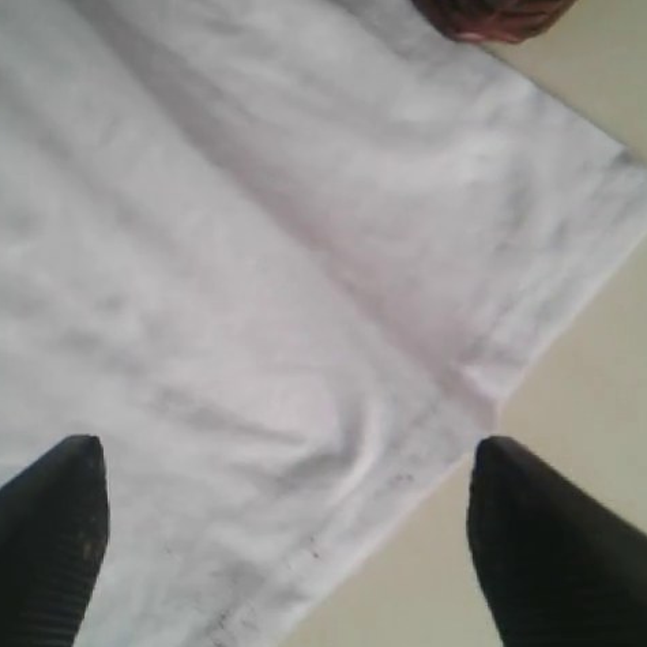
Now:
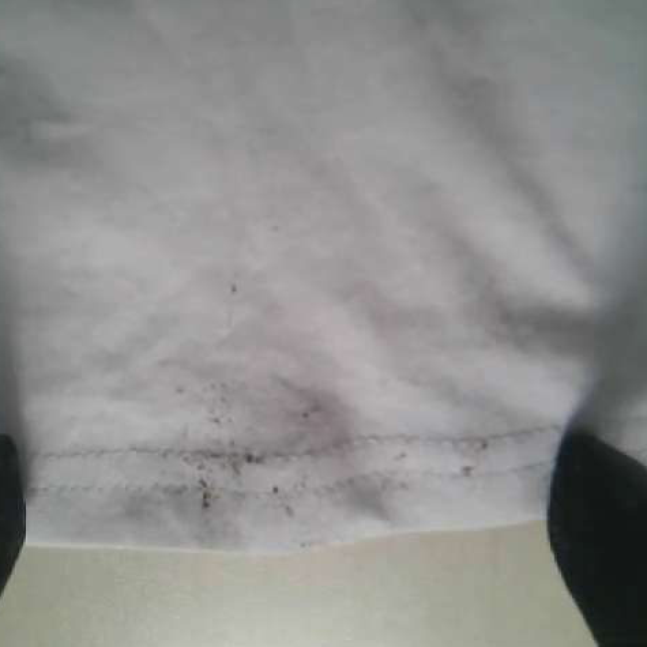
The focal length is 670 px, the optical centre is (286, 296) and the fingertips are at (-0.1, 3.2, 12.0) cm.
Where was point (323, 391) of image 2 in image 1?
[233, 564]
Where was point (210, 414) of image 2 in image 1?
[197, 610]
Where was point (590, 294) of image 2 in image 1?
[302, 448]
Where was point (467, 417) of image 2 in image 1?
[297, 531]
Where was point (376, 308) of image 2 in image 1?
[228, 514]
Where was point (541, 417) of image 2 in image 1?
[325, 509]
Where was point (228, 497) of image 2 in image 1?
[234, 641]
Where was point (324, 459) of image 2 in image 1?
[256, 593]
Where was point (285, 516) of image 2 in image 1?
[257, 633]
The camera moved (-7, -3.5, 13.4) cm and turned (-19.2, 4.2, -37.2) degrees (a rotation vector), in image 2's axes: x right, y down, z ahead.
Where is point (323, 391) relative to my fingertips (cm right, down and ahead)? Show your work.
Match in image 1: (233, 564)
Lens distortion: small
With the camera's turn undone = (233, 564) rotated by (19.2, -4.2, 37.2) degrees = (114, 247)
Parallax in x = 114 - 323 = -209 px
Pixels from centre = 114 - 286 = -172 px
Depth = (focal length * move right - pixels from centre * move ahead) / parallax = (670 * (-7) - (-172) * 13.4) / (-209) = (-4690 - (-2304.8)) / (-209) = -2385.2 / (-209) = 11.4 cm
Right of the camera = (x - centre x) * depth / focal length = (323 - 286) * 11.4 / 670 = 0.6 cm
Down from the camera = (y - centre y) * depth / focal length = (391 - 296) * 11.4 / 670 = 1.6 cm
From the fingertips = (right, down, depth) - fingertips = (0.6, 1.6, 11.4) - (-0.1, 3.2, 12.0) = (0.7, -1.6, -0.6) cm
Between the fingers? maybe
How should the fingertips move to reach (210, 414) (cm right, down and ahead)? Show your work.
Match in image 1: (197, 610)
Lens distortion: small
With the camera's turn undone = (197, 610) rotated by (19.2, -4.2, 37.2) degrees = (62, 260)
Parallax in y = 260 - 414 = -154 px
Pixels from centre = 260 - 296 = -36 px
Depth = (focal length * move down - pixels from centre * move ahead) / parallax = (670 * (-3.5) - (-36) * 13.4) / (-154) = (-2345 - (-482.4)) / (-154) = -1862.6 / (-154) = 12.1 cm
Right of the camera = (x - centre x) * depth / focal length = (210 - 286) * 12.1 / 670 = -1.4 cm
Down from the camera = (y - centre y) * depth / focal length = (414 - 296) * 12.1 / 670 = 2.1 cm
From the fingertips = (right, down, depth) - fingertips = (-1.4, 2.1, 12.1) - (-0.1, 3.2, 12.0) = (-1.3, -1.1, 0.1) cm
Between the fingers? yes
